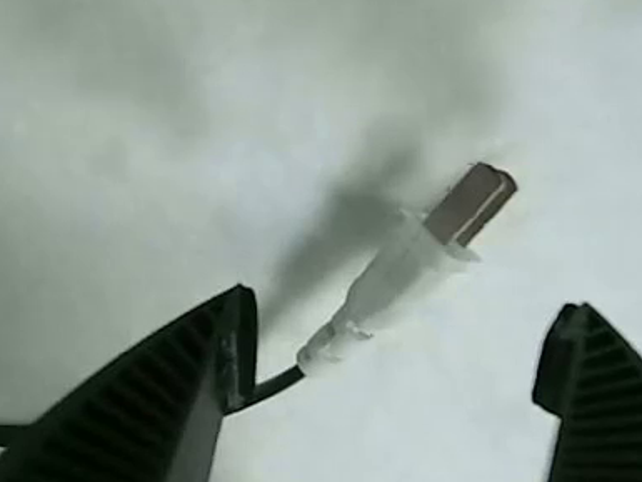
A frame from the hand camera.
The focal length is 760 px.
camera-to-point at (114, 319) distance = 17.4 cm
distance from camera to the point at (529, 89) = 14.8 cm
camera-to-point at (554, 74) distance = 14.6 cm
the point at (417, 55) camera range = 14.3 cm
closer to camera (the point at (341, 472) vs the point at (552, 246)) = the point at (552, 246)
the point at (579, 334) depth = 11.7 cm
